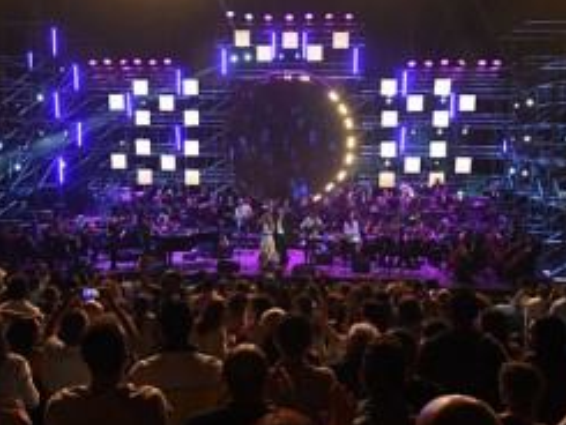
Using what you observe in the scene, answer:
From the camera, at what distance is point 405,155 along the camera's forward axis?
22289 millimetres

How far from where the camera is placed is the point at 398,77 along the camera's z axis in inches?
876

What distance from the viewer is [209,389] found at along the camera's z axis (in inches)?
164

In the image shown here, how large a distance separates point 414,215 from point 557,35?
18.8 ft

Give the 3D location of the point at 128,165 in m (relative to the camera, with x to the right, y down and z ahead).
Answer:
(-4.33, -1.31, 23.38)

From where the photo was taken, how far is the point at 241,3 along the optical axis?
79.3 ft

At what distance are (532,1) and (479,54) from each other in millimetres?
1918

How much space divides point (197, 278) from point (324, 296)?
8207mm

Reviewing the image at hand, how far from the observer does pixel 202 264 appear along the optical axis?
20.0 m

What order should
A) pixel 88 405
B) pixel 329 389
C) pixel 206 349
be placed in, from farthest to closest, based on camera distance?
pixel 206 349 > pixel 329 389 > pixel 88 405

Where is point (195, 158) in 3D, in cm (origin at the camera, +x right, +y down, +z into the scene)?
(-246, -150, 2344)

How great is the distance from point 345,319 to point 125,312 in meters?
2.34

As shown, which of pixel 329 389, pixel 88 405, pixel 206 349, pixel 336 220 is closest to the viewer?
pixel 88 405

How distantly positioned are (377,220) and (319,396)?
17.0m

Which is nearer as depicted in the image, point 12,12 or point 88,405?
point 88,405

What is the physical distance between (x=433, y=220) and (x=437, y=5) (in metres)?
6.60

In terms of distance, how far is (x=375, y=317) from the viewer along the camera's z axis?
269 inches

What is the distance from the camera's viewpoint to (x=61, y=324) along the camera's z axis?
18.3 ft

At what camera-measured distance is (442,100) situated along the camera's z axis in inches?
863

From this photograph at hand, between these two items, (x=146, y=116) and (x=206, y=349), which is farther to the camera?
(x=146, y=116)

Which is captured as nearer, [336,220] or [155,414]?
[155,414]

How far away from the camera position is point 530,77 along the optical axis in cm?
2074

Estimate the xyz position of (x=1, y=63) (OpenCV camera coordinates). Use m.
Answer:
(-7.20, -3.79, 21.49)
